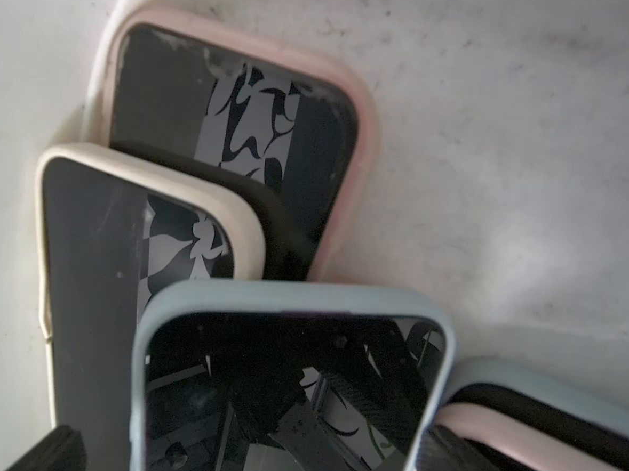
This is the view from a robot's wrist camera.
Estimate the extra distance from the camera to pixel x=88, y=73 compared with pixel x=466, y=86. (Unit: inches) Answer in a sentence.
From the viewpoint, pixel x=88, y=73 is farther than pixel x=466, y=86 by approximately 0.8 inches.
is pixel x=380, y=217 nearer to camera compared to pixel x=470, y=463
No.
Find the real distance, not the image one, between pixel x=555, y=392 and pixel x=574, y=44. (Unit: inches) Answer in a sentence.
The direct distance between pixel x=555, y=392 and pixel x=574, y=44 works out to 3.1 inches.
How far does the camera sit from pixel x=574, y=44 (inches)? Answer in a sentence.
The depth at pixel x=574, y=44 is 3.3 inches.
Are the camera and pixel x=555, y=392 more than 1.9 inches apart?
Yes.
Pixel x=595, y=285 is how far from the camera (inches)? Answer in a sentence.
The estimated depth of pixel x=595, y=285 from the camera is 3.9 inches.
